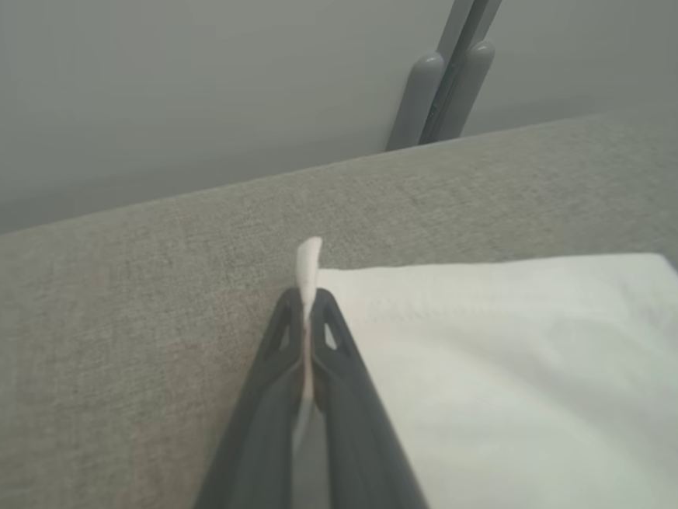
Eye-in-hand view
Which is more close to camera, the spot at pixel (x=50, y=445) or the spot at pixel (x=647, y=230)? Of the spot at pixel (x=50, y=445) and the spot at pixel (x=647, y=230), the shallower in depth is the spot at pixel (x=50, y=445).
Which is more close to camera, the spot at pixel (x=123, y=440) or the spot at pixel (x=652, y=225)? Of the spot at pixel (x=123, y=440) and the spot at pixel (x=652, y=225), the shallower in depth is the spot at pixel (x=123, y=440).
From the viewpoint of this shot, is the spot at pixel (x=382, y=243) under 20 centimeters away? Yes.
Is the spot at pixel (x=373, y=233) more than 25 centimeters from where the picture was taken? No.
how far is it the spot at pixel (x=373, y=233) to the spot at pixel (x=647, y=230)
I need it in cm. The real-world distance between the spot at pixel (x=373, y=233) and the spot at pixel (x=647, y=230) is approximately 10.3 centimeters.
